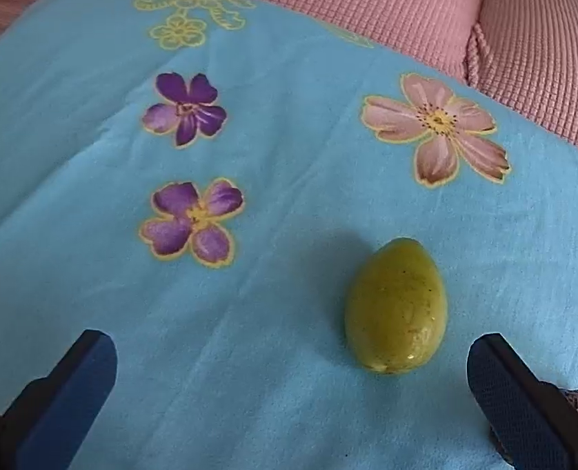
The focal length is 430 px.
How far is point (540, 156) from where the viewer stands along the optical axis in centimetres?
22.2

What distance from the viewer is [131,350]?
142 millimetres

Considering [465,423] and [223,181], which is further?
[223,181]

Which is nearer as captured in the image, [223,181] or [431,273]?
[431,273]

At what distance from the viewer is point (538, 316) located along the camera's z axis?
173 millimetres

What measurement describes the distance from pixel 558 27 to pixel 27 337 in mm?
519

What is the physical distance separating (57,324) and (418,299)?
0.436 feet

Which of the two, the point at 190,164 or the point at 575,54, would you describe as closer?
the point at 190,164

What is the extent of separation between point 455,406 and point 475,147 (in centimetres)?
14.0

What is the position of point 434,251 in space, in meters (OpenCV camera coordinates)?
(0.065, 0.008, 0.182)

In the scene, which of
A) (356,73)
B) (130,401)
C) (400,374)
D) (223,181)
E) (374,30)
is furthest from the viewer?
(374,30)

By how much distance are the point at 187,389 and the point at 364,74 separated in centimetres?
19.2

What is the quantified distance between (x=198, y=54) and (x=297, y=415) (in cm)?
19.2

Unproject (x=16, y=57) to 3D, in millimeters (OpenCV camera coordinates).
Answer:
(-169, -107, 205)

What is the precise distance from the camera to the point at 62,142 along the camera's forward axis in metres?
0.178

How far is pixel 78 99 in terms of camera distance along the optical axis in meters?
0.193

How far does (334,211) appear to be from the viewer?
18.5cm

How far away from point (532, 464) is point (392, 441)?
77mm

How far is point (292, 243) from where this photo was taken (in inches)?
6.87

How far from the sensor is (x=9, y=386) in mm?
125

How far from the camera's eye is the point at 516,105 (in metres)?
0.296

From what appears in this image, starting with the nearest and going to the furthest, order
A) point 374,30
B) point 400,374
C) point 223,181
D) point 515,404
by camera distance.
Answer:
point 515,404 < point 400,374 < point 223,181 < point 374,30

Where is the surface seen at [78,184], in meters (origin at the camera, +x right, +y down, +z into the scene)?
(-0.093, -0.021, 0.169)
